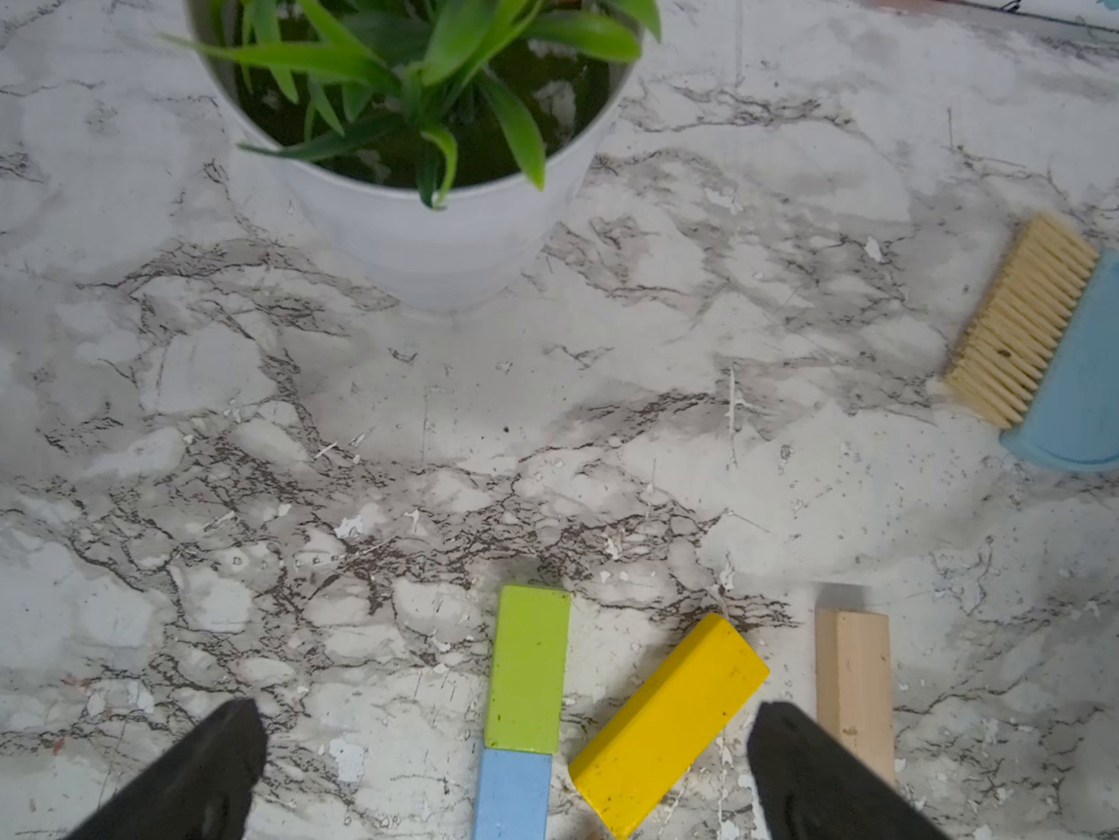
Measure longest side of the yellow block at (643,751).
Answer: I make the yellow block at (643,751) about 0.09 m.
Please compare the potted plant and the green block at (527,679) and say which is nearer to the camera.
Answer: The potted plant is nearer.
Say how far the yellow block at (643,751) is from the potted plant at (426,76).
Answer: 0.23 m
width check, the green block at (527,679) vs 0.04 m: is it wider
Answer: no
